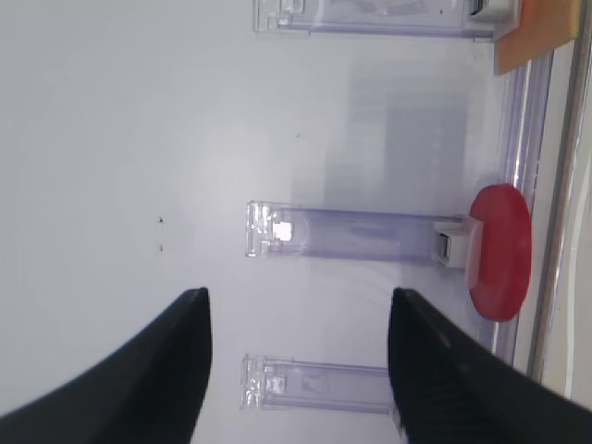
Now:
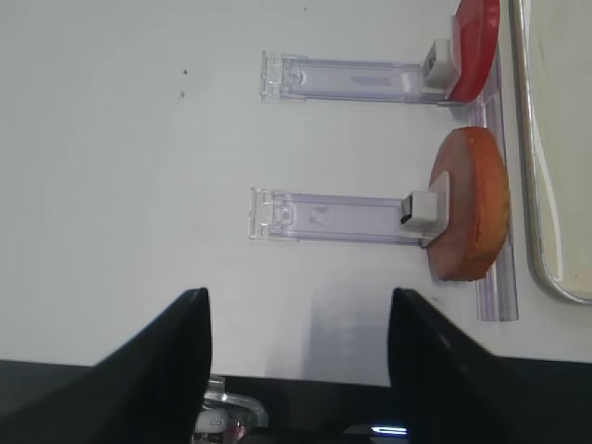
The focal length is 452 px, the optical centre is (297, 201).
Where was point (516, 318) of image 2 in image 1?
out of view
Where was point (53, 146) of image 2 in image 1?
[32, 308]
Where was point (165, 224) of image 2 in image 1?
hidden
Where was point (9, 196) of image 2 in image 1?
[3, 359]
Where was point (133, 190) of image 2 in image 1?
hidden
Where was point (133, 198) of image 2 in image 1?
hidden
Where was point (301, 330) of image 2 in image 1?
out of view
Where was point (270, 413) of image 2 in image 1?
out of view
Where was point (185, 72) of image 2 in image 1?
[161, 221]
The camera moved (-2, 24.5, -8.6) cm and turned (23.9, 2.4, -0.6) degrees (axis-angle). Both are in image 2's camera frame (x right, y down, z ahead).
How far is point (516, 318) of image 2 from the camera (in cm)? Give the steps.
In image 1: out of view, so can't triangulate
Depth by eye ≈ 31.4 cm
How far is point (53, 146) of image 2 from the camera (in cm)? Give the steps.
In image 1: (32, 308)
Lens distortion: small
Corrected for the turn = (32, 308) rotated by (-23.9, -2.4, 0.6) degrees = (-61, 548)
Disparity in y = 548 - 146 = 402 px
Pixels from centre = 548 - 201 = 347 px
Depth = (focal length × move down - pixels from centre × move ahead) / disparity = (452 × 24.5 - 347 × (-8.6)) / 402 = (11074 - (-2984.2)) / 402 = 14058.2 / 402 = 35.0 cm
